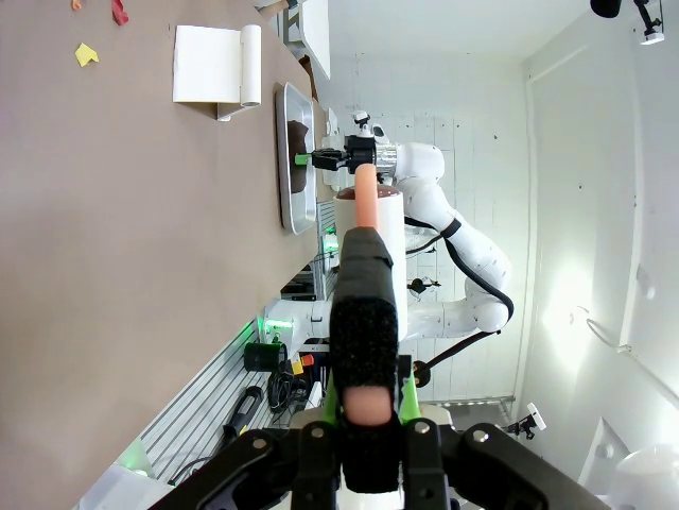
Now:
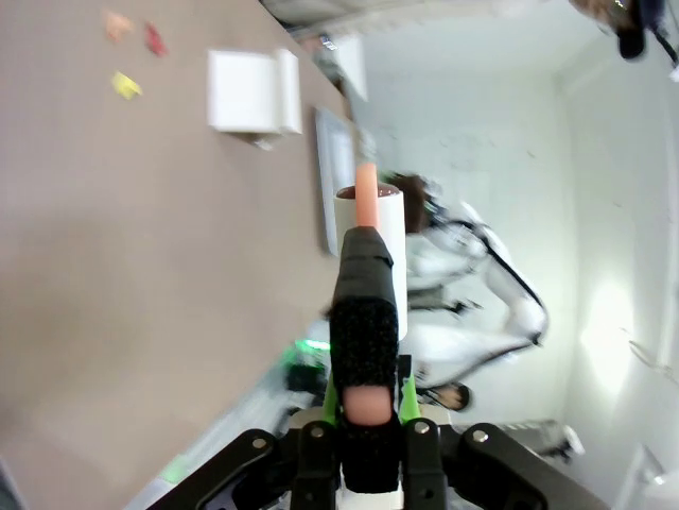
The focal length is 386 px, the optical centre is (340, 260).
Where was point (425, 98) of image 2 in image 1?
[390, 76]
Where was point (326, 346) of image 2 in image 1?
[283, 325]
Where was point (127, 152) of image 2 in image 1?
[86, 125]
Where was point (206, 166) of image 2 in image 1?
[166, 139]
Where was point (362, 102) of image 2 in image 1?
[326, 79]
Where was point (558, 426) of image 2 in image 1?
[517, 402]
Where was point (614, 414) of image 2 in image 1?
[575, 391]
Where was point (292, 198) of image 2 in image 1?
[253, 173]
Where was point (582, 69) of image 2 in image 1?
[551, 54]
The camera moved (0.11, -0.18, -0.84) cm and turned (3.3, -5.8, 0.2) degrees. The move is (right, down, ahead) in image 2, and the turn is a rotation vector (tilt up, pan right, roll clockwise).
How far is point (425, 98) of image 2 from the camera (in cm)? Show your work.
Match in image 1: (390, 76)
Lens distortion: too large to triangulate
Depth by eye ≈ 387.9 cm
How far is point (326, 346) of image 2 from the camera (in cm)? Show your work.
Match in image 1: (283, 325)
Lens distortion: small
Without the rotation = (283, 325) rotated by (-3.3, 5.8, -0.2) degrees = (322, 348)
Disparity in x = 322 - 326 = -4 px, too small to triangulate
Depth by eye ≈ 112.3 cm
